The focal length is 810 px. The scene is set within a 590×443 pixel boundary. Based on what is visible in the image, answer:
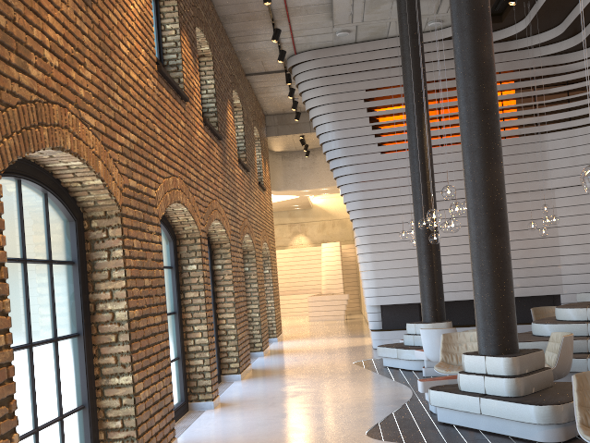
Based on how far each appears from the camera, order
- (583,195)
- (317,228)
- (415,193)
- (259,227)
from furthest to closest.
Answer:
(317,228) → (259,227) → (583,195) → (415,193)

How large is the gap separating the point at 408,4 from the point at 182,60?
15.8 feet

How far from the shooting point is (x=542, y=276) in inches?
614

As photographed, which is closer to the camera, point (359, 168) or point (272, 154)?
point (359, 168)

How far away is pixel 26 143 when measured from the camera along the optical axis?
15.1 ft

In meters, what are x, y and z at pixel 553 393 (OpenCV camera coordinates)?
(2.34, 1.56, 7.45)

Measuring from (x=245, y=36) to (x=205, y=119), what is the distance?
454 centimetres

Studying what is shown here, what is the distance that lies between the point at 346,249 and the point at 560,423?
28.4 meters

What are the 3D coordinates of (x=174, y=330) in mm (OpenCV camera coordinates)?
(-1497, 1359, 10032)

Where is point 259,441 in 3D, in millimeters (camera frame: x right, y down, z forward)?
(-343, 2154, 7875)

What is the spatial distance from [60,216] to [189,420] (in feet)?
13.5

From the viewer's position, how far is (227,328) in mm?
13067

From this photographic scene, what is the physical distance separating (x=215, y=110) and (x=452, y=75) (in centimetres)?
553

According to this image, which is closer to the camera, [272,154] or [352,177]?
[352,177]

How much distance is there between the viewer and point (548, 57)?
52.1 feet

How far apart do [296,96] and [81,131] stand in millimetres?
15377

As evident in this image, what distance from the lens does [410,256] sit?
646 inches

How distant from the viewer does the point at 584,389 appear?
5.73m

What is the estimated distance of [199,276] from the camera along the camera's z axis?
33.8 ft

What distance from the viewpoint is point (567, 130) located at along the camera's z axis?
608 inches

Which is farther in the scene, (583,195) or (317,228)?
(317,228)

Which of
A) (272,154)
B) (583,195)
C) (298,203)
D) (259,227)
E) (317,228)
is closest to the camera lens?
(583,195)

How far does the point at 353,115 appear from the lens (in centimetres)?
1657
